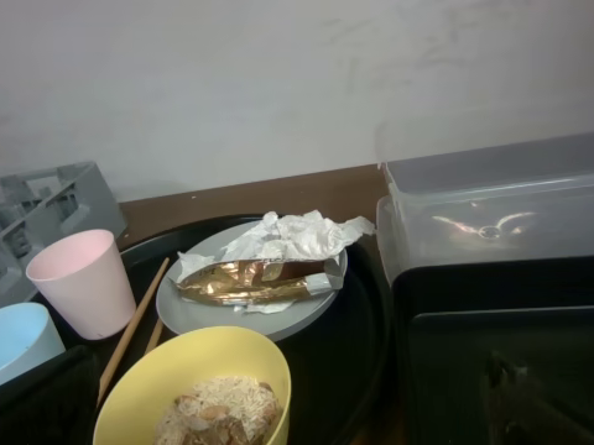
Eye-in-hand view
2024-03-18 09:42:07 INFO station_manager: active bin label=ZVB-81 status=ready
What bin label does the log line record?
The log line records the bin label ZVB-81.
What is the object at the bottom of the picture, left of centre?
A yellow bowl
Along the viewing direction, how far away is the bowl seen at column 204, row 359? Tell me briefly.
29.1 cm or so.
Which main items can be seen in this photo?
Cups, bowl, plate, wrapper, tissue, chopsticks, trays, bins
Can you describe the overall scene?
Used-looking tableware sits on a round black tray in front of a plain pale wall, with food scraps and a crumpled wrapper among it. Plastic containers stand on either side, including a grey crate on the left and a clear bin on the right.
